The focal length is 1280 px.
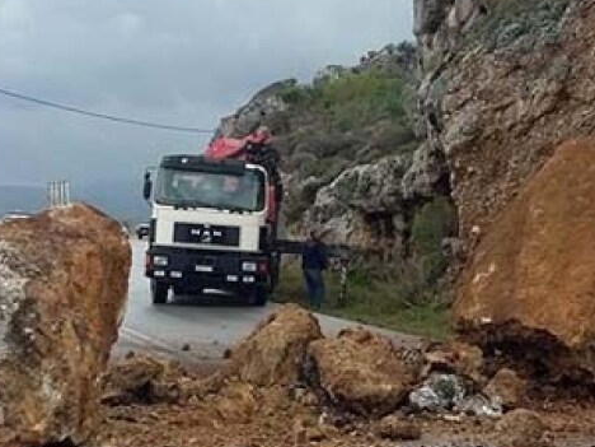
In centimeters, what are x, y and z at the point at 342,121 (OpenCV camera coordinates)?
(171, -384, 4829)

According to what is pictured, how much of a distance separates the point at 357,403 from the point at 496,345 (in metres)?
2.06

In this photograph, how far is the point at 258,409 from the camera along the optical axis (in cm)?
1097

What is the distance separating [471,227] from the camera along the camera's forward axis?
792 inches

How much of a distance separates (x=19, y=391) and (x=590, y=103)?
10472 mm

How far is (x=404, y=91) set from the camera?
142ft

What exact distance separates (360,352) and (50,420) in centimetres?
298

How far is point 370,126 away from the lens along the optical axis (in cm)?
4414

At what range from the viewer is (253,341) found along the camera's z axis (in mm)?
12494

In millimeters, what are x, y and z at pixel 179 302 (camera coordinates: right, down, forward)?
(-2456, 1650, 26762)

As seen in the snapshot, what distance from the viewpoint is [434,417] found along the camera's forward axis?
36.0 feet

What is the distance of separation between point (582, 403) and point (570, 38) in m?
8.43

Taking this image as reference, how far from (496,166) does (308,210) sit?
1439 cm

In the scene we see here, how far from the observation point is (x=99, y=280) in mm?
10682

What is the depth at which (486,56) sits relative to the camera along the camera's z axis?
2044 cm

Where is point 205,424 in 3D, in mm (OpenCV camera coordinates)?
(-766, 1672, 10633)

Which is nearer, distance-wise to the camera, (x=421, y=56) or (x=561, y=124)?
(x=561, y=124)

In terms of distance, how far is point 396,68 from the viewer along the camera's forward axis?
58693 millimetres

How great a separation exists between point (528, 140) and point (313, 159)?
78.8 ft

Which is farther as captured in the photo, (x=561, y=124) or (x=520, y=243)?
(x=561, y=124)

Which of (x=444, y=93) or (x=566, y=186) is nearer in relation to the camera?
(x=566, y=186)

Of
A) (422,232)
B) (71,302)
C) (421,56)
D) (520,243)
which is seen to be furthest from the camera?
(421,56)

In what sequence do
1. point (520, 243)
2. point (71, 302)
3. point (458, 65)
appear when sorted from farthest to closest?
1. point (458, 65)
2. point (520, 243)
3. point (71, 302)
